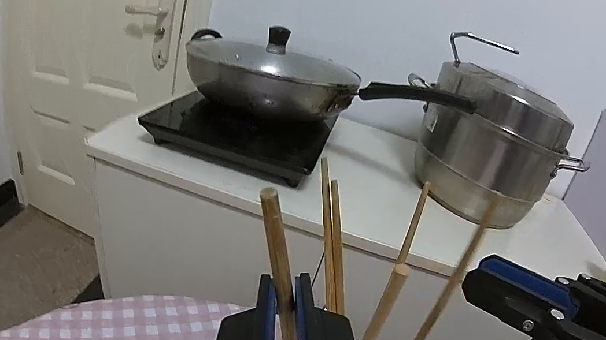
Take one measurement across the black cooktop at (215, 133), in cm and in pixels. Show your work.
Actual span: about 28.7 cm
Edges: (138, 119), (320, 153)
Span in the image = sqrt((320 - 138)^2 + (153 - 119)^2) = 185 px
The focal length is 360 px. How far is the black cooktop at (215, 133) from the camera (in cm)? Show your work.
Distance = focal length * actual span / span in the image = 360 * 28.7 / 185 = 55.8 cm
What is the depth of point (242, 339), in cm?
8.9
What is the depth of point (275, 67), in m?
0.546
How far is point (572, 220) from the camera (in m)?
0.709
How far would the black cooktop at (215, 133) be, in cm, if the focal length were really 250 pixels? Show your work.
Distance = focal length * actual span / span in the image = 250 * 28.7 / 185 = 38.8 cm
